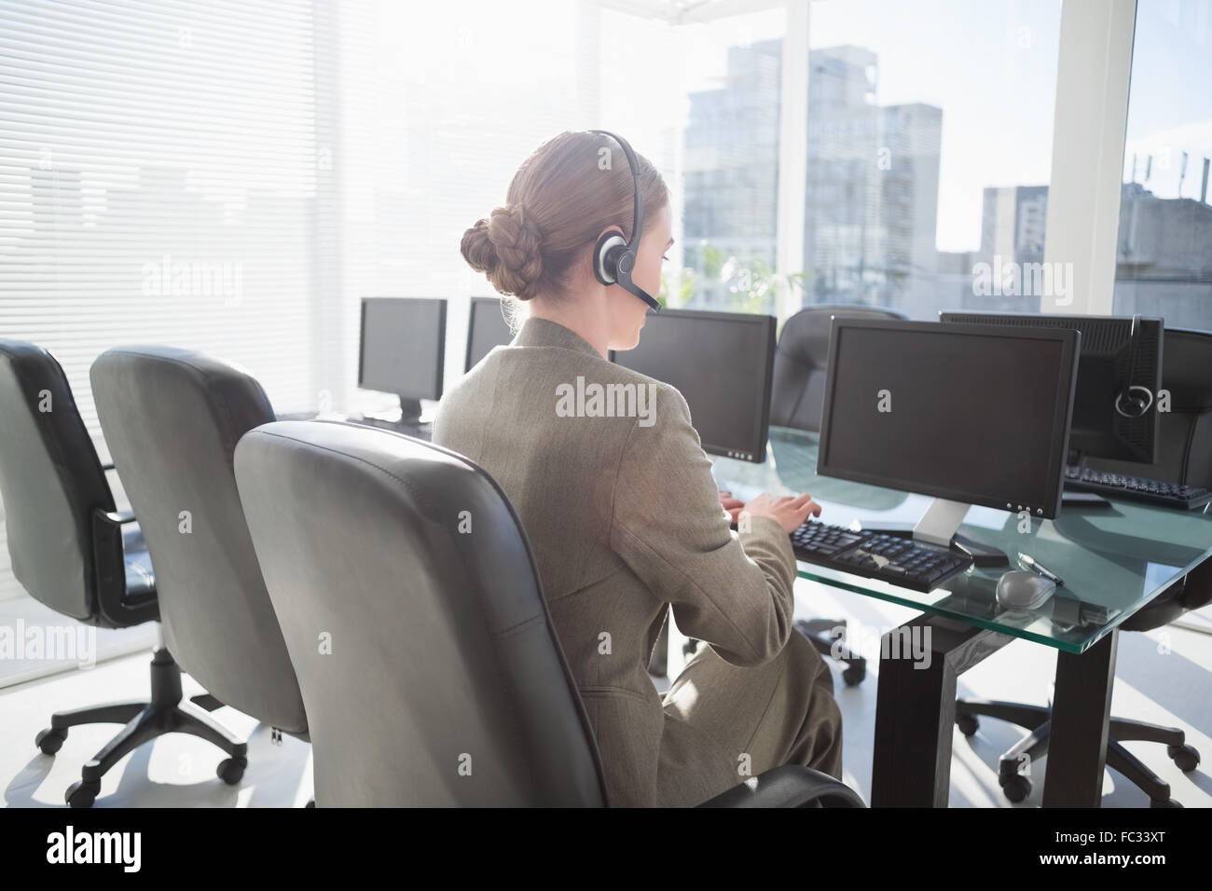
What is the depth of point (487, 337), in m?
3.500
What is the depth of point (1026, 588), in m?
1.644
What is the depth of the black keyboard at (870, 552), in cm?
185.2
